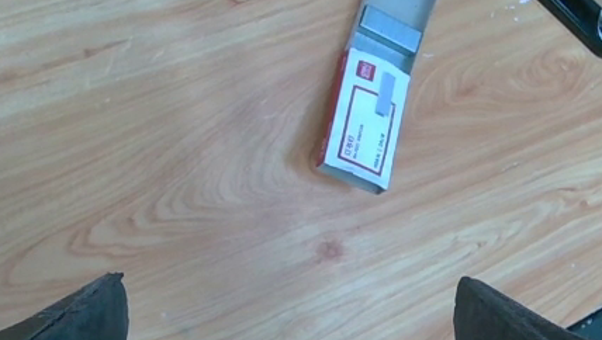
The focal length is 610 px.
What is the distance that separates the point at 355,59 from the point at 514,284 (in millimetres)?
178

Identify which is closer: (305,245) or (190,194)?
(190,194)

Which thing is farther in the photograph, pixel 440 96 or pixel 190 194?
pixel 440 96

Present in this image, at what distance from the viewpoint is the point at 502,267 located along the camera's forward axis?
378 mm

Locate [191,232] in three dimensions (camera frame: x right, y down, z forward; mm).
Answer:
(-55, 32, 305)

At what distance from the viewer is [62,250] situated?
0.282 m

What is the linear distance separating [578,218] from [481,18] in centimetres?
14.7

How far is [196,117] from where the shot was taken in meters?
0.306

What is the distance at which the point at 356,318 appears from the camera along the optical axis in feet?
1.115

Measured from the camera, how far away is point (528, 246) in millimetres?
385

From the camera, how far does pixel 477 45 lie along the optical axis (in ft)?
1.213

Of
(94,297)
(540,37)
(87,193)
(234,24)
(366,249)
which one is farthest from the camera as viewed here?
(540,37)

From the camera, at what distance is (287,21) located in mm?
324

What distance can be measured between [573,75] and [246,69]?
0.719 ft

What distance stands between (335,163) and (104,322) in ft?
0.616

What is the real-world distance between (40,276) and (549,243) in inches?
11.98

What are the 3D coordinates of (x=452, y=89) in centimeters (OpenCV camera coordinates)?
(8.9, -4.7, 36.3)

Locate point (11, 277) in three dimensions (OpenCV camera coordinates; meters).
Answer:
(-0.133, 0.049, 0.273)

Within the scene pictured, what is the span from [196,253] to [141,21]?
11.6 centimetres

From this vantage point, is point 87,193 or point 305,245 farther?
point 305,245

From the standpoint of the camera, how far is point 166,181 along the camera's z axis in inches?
11.82

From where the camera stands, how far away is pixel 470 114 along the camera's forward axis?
1.209 feet

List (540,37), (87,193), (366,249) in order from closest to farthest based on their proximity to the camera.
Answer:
(87,193), (366,249), (540,37)
